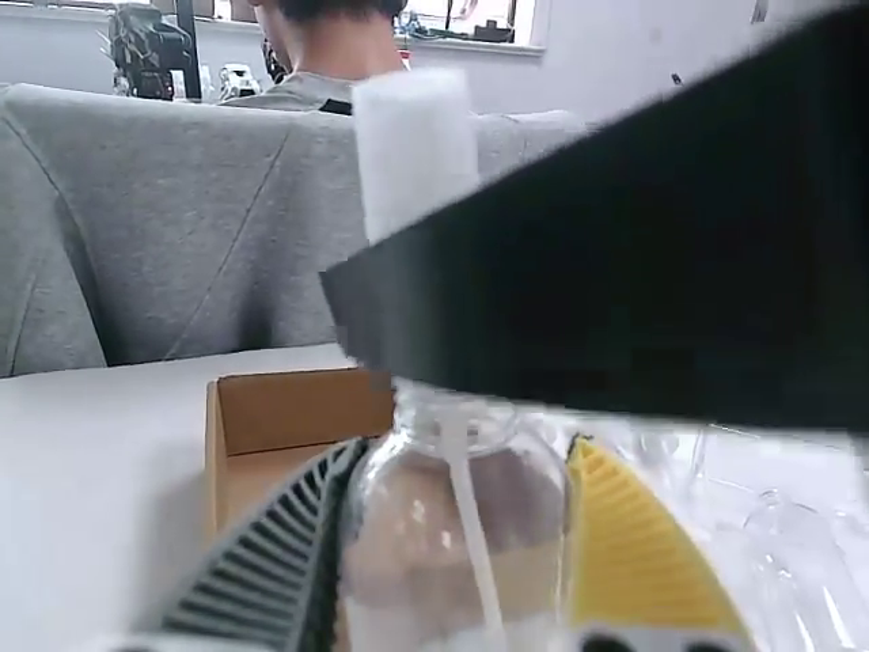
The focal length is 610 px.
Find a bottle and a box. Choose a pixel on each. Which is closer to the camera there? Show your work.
Bottle: pixel (412, 596), depth ~ 10.1 cm
Box: pixel (269, 421), depth ~ 37.1 cm
Comparison: 10.1 < 37.1
Closer: bottle
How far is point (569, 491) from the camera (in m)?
0.106
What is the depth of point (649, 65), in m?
3.108
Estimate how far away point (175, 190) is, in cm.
45.0
